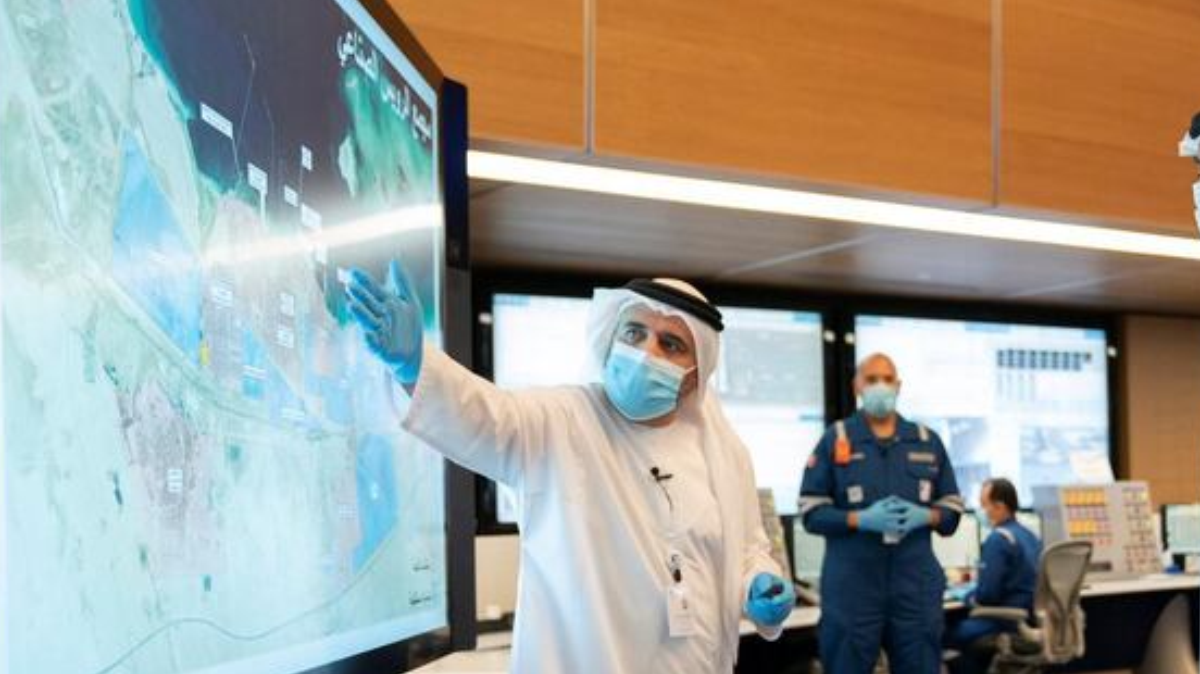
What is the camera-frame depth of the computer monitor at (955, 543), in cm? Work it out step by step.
Edge pixels: (967, 513), (967, 568)
True size across the view ≈ 28.1 cm
Size in pixels = 568 - 513 = 55 px
Focal length ≈ 1490 px
Depth = focal length · true size / size in pixels = 1490 · 28.1 / 55 = 761.3 cm
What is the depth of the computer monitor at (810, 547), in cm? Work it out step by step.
Edge pixels: (798, 513), (798, 583)
True size across the view ≈ 32.1 cm
Size in pixels = 583 - 513 = 70 px
Depth = focal length · true size / size in pixels = 1490 · 32.1 / 70 = 683.3 cm
